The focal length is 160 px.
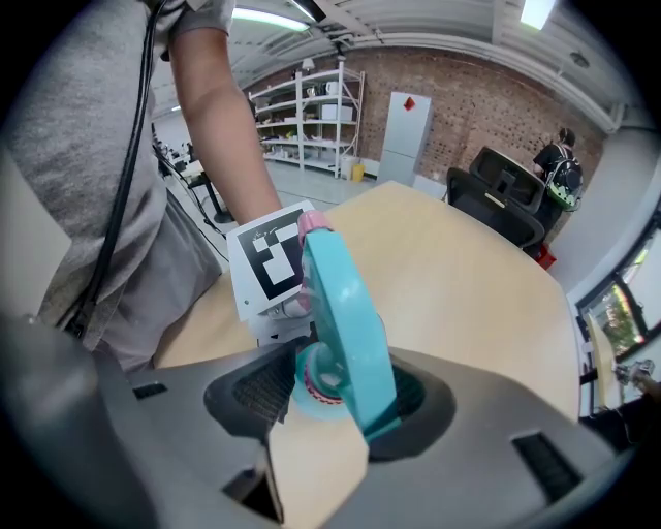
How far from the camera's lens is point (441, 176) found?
2.030m

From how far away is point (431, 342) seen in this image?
22.7 cm

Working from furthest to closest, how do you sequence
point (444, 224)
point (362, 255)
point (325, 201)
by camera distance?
point (325, 201), point (444, 224), point (362, 255)

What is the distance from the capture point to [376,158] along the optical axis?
2560mm

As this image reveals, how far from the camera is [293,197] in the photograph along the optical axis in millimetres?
2214

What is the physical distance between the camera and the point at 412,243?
38.0 cm

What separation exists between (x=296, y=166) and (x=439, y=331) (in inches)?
154.62

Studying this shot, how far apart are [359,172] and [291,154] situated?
6.275 feet

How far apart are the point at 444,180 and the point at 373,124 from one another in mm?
1590

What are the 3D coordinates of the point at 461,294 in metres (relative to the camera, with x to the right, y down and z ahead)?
(0.291, 0.062, 0.284)

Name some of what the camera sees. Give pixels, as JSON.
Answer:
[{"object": "collar", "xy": [318, 380]}]

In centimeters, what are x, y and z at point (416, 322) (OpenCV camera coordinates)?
(15.5, 10.0, 25.0)

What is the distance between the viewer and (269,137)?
3.258m

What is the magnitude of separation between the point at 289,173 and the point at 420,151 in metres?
2.462

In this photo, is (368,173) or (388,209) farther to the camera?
(368,173)

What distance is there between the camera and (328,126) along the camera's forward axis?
103.76 inches

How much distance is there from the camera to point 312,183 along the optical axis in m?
2.563

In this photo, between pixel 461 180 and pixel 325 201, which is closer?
pixel 461 180
